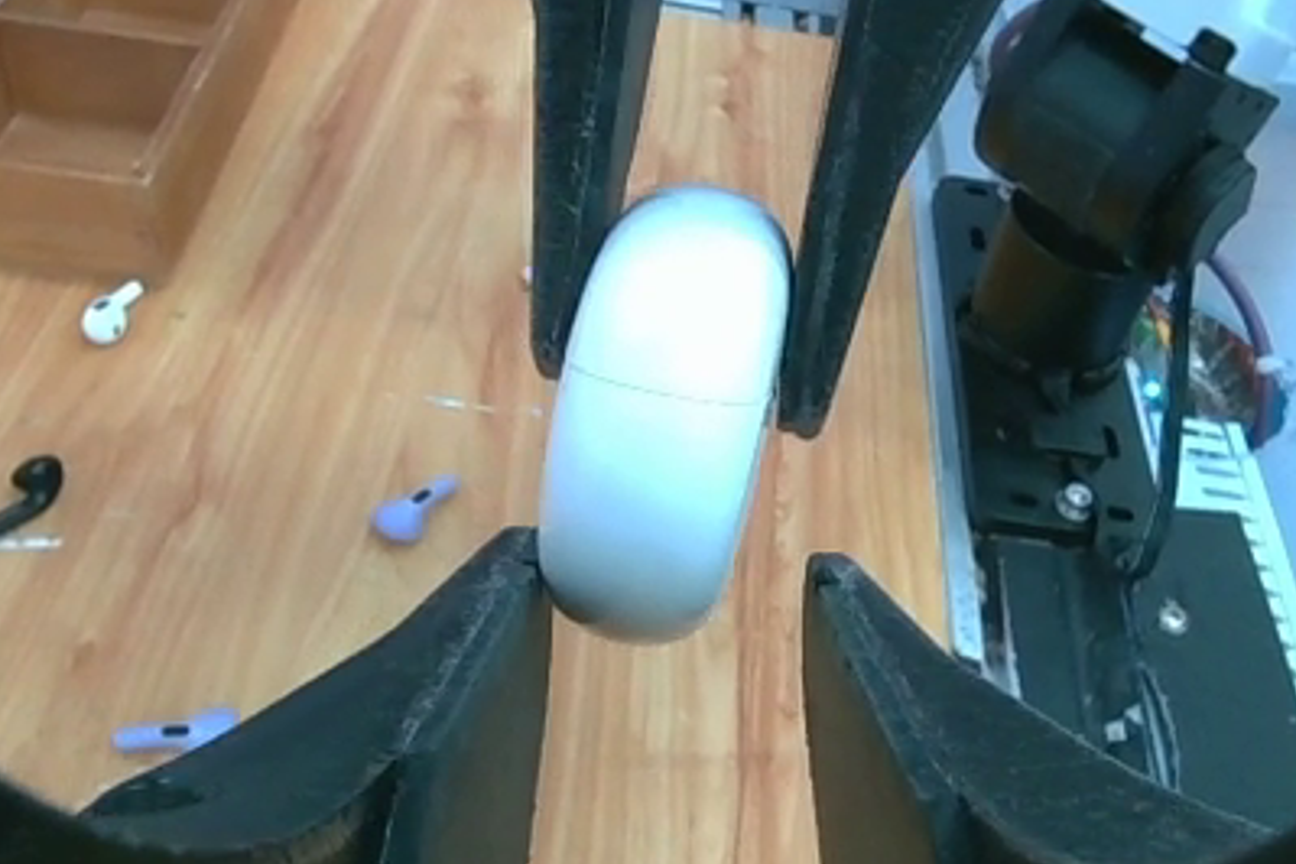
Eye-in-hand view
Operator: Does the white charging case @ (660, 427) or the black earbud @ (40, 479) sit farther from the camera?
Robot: black earbud
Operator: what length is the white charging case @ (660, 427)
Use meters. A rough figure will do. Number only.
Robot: 0.04
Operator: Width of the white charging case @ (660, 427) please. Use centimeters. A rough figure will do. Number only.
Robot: 2
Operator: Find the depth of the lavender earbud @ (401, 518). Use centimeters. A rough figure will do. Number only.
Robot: 40
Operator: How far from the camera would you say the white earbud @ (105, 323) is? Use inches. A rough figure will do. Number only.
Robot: 17
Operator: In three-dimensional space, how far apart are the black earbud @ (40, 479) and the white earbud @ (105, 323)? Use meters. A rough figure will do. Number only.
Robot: 0.07
